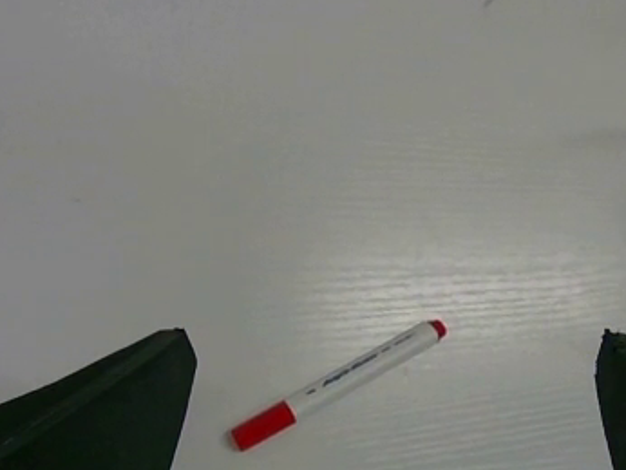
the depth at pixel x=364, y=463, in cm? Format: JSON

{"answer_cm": 36.3}

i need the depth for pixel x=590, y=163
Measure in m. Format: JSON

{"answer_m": 0.415}

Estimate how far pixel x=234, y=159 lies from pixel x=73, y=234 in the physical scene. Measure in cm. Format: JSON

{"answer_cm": 8.5}

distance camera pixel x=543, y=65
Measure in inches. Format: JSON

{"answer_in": 16.5}

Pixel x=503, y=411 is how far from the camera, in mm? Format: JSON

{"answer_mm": 380}

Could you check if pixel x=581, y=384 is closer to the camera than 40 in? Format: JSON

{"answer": true}

